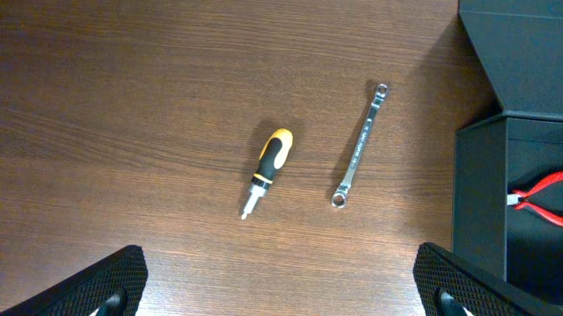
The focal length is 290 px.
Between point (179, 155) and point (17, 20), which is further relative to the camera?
point (17, 20)

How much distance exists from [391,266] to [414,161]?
132mm

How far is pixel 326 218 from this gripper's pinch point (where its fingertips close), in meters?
0.267

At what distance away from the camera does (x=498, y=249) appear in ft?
0.901

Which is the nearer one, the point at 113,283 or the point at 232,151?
the point at 113,283

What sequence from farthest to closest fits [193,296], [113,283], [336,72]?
[336,72], [193,296], [113,283]

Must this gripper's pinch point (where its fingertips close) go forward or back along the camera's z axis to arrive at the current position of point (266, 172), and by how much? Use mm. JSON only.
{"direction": "forward", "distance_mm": 241}

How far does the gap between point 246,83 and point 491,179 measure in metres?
0.302

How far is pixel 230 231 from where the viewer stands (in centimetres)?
35.4

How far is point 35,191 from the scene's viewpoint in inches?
14.37

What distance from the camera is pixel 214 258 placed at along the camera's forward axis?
1.149ft

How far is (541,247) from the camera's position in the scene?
34.1cm

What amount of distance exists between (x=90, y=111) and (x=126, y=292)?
0.374 meters

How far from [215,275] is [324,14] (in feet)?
1.210

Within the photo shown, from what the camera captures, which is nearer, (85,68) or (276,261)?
(276,261)

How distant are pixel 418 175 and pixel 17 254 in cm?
51.4

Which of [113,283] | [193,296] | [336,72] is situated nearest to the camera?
[113,283]

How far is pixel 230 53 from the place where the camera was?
1.255ft

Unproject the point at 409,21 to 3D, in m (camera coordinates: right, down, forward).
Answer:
(0.172, -0.186, 0.383)

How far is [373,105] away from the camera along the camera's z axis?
36.1 cm

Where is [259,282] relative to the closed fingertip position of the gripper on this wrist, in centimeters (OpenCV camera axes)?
(-2.7, 11.7, 25.0)

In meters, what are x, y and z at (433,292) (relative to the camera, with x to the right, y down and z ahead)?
(0.045, 0.040, 0.085)

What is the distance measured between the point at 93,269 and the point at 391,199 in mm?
336

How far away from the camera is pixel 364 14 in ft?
1.266

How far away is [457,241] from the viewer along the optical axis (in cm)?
33.8

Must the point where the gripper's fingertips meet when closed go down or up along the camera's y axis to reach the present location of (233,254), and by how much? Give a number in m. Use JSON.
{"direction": "down", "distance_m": 0.085}

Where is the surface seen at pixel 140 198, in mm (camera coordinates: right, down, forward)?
(-180, 51, 361)
